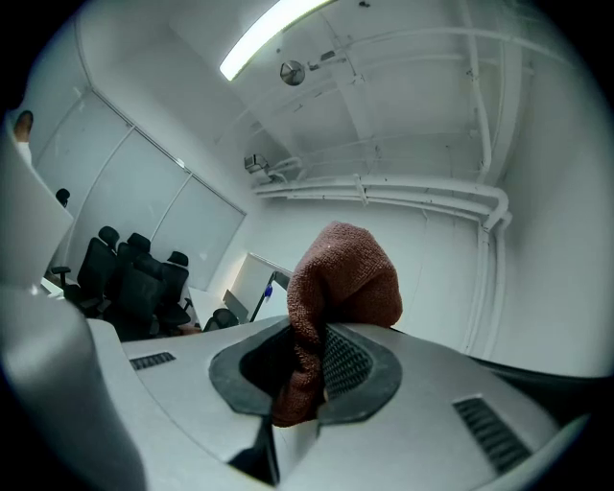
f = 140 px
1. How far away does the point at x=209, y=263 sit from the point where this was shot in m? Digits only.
2.23
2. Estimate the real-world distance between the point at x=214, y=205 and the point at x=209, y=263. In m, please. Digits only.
1.00
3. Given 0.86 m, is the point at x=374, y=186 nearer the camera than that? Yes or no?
No
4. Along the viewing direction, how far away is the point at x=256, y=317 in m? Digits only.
0.31
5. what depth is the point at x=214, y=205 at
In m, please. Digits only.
2.16
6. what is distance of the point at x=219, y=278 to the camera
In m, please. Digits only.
2.38
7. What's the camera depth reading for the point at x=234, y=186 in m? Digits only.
2.36
